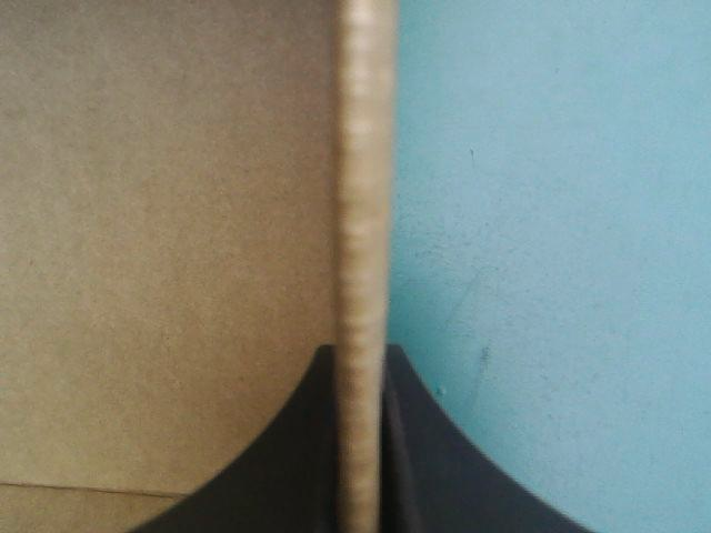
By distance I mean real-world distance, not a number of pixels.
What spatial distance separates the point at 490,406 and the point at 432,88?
237 mm

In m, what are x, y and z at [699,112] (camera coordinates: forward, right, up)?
(0.385, 0.240, 0.089)

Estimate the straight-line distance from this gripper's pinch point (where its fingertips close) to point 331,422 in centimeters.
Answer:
3.6

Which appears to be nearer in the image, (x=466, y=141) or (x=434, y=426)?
(x=434, y=426)

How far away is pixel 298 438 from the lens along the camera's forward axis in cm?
8.2

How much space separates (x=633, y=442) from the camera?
33.9cm

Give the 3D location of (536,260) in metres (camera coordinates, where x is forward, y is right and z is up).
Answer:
(0.378, 0.125, -0.014)

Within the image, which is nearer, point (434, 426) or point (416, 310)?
point (434, 426)

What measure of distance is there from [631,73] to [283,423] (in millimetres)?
409

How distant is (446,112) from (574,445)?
246mm

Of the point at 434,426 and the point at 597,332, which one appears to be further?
the point at 597,332

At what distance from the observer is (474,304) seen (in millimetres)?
377

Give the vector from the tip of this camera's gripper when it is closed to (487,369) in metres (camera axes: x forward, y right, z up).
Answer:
(0.243, 0.087, -0.053)

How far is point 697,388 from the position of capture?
34.1cm

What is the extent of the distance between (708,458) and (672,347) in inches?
2.63

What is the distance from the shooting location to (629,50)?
0.406 meters

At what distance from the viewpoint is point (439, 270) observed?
1.270ft

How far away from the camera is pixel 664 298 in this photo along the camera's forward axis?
35.8 cm

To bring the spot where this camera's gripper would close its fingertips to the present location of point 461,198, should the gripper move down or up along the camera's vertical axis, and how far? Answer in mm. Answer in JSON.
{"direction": "up", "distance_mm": 63}

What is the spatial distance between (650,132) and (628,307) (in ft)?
0.412

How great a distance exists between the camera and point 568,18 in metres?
0.421

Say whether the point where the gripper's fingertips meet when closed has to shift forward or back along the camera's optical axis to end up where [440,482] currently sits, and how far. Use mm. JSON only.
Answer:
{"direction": "back", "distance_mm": 52}

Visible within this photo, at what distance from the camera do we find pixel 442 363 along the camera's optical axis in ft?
1.215

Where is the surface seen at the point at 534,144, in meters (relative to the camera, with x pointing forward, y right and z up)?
(0.399, 0.131, 0.069)

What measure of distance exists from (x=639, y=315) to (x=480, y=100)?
7.37 inches
